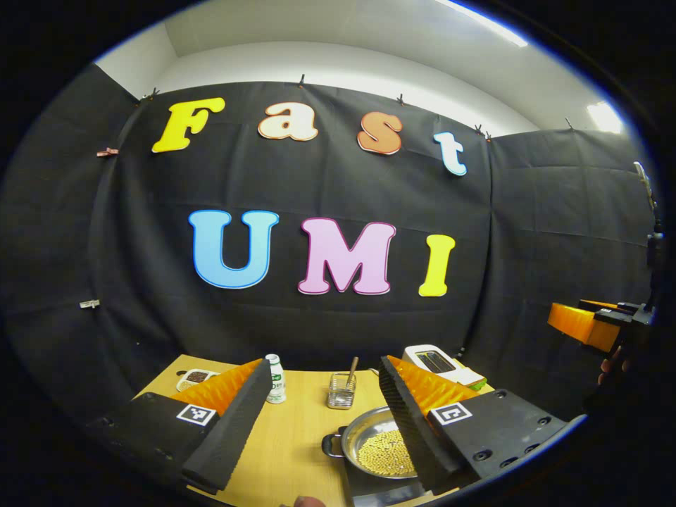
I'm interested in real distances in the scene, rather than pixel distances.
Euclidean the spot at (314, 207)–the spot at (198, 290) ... 54.9 cm
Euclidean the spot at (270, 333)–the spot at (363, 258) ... 46.8 cm
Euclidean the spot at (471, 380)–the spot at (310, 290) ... 66.0 cm
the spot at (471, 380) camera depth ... 50.0 cm
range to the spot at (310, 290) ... 78.4 cm
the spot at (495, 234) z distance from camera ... 93.7 cm
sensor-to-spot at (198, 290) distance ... 69.7 cm
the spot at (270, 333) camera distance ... 75.8 cm
